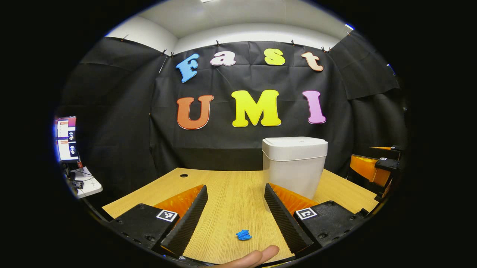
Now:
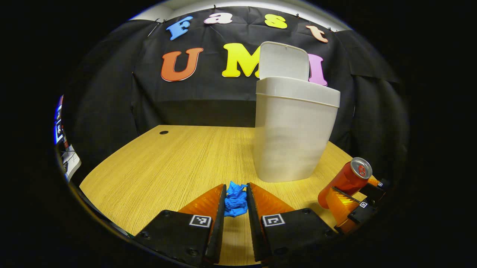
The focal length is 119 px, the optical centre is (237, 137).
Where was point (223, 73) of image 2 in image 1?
[233, 124]
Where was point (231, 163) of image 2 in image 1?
[246, 204]
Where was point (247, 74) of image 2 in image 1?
[254, 123]
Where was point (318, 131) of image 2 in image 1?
[310, 178]
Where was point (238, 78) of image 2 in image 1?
[246, 127]
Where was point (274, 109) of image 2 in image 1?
[275, 169]
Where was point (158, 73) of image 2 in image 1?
[175, 119]
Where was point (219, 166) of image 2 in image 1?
[236, 207]
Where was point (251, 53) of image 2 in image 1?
[256, 101]
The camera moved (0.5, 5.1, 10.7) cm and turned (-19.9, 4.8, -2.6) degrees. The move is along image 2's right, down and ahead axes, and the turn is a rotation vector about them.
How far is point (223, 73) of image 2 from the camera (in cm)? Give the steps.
In image 1: (233, 124)
Lens distortion: too large to triangulate
Estimated depth ~ 60.9 cm
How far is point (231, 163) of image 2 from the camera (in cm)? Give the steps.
In image 1: (246, 204)
Lens distortion: too large to triangulate
Estimated depth ~ 36.5 cm
